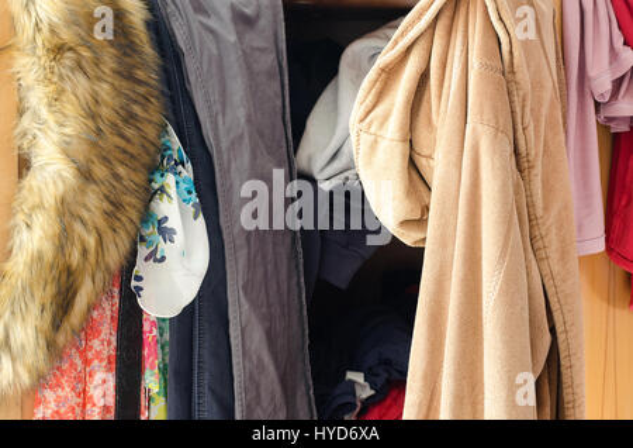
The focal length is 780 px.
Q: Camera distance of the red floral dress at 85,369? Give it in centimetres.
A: 112.3 cm
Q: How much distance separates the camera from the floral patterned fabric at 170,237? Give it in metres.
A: 1.098 m
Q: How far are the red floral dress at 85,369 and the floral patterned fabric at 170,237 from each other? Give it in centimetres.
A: 23.0 cm
